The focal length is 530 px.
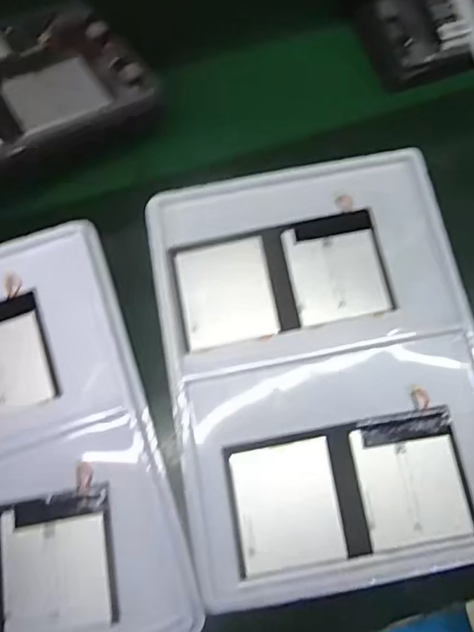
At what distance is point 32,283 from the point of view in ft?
1.46

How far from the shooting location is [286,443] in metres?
0.41

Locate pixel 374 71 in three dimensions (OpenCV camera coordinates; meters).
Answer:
(0.137, -0.244, 0.512)

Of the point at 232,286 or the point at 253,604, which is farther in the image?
the point at 232,286

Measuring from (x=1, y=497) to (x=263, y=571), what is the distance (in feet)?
0.65

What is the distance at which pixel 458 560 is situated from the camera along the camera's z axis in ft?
1.27

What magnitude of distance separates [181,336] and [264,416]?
0.09 m

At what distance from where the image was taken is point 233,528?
1.308 feet

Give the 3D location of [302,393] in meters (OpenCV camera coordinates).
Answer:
(0.052, 0.059, 0.417)

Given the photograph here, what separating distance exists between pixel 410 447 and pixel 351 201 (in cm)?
20.5

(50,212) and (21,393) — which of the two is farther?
(50,212)

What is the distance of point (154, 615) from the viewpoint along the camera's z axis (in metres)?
0.39

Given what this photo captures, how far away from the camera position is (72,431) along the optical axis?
1.369 ft

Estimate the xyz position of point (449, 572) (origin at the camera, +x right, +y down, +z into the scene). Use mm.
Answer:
(154, 183, 390)

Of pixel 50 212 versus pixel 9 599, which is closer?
pixel 9 599

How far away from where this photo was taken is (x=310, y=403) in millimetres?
415

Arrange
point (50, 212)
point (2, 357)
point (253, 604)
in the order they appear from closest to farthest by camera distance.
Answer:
point (253, 604) → point (2, 357) → point (50, 212)

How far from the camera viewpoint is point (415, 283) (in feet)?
1.41

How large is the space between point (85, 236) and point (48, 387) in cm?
12.5

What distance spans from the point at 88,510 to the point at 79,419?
2.61 inches

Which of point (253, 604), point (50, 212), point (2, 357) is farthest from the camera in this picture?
point (50, 212)

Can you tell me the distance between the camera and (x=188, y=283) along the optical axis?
1.455ft

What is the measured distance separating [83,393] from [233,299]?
0.14m
